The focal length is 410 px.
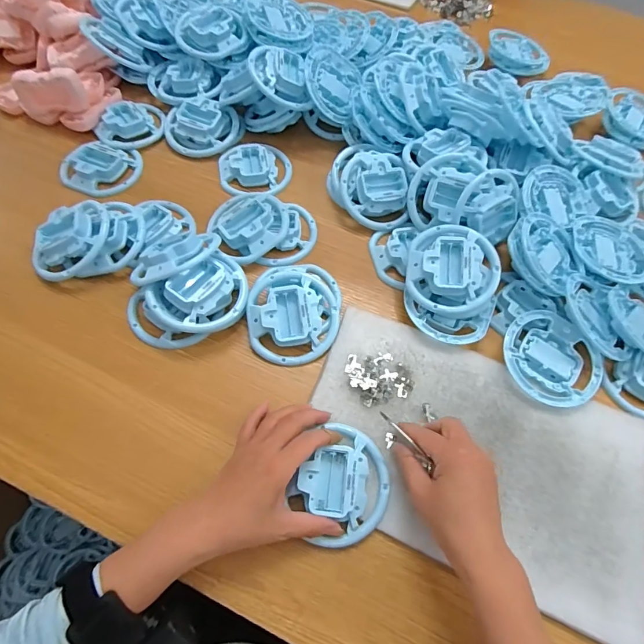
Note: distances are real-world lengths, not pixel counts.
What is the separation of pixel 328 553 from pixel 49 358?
0.354 m

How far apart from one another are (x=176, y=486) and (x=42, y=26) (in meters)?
0.669

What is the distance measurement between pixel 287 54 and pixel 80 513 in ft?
1.932

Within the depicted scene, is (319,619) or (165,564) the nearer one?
(165,564)

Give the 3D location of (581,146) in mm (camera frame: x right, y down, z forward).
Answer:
(356, -241, 561)

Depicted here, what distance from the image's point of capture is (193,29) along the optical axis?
0.576 metres

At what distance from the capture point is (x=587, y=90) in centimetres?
65.0

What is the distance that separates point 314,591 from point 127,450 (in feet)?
0.699

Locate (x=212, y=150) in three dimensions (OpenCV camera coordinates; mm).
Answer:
(-154, -242, 577)

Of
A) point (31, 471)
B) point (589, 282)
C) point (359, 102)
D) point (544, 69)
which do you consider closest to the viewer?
point (31, 471)

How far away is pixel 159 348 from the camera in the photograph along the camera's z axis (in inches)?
17.26

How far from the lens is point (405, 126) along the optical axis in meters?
0.576

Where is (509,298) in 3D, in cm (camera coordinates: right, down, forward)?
(21.8, -2.7, 47.6)

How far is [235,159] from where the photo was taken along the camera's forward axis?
561 millimetres

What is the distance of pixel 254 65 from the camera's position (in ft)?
1.774

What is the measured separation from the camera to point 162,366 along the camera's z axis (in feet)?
1.423

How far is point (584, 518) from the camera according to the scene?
0.379 m

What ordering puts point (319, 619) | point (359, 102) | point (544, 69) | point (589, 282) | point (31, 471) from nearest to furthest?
point (319, 619)
point (31, 471)
point (589, 282)
point (359, 102)
point (544, 69)

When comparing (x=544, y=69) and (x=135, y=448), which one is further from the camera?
(x=544, y=69)

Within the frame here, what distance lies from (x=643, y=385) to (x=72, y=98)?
0.799 metres

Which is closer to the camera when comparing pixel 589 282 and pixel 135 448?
pixel 135 448

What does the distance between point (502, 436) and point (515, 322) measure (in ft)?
0.411

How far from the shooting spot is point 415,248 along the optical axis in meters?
0.469
